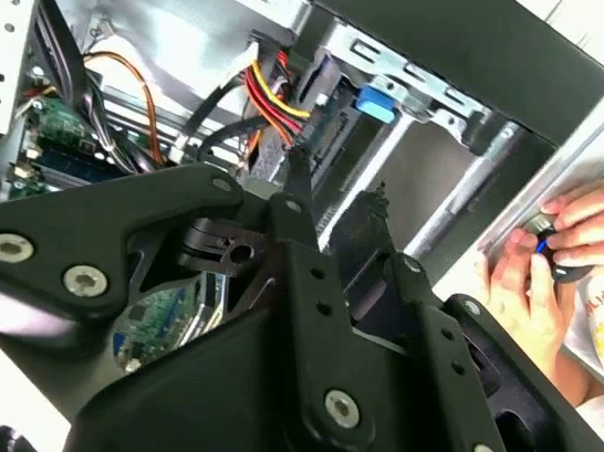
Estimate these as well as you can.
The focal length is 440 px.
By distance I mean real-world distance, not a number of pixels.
The estimated distance from the spot at pixel (426, 48) to the spot at pixel (440, 442) is 14.4 cm.
In this image, the depth of the spot at pixel (591, 133) is roughly 40.4 cm.
The spot at pixel (207, 375) has a depth from the camera of 6.6 cm.
Of the spot at pixel (599, 261) and the spot at pixel (426, 48), the lower depth value goes to the spot at pixel (426, 48).
A string stretched from the spot at pixel (599, 261) to the spot at pixel (591, 133) would measure 11.8 cm.
Of the two, the spot at pixel (290, 159) and the spot at pixel (440, 442), the one nearest the camera is the spot at pixel (440, 442).
As far as I can tell, the spot at pixel (240, 103) is 34.4 cm from the camera.
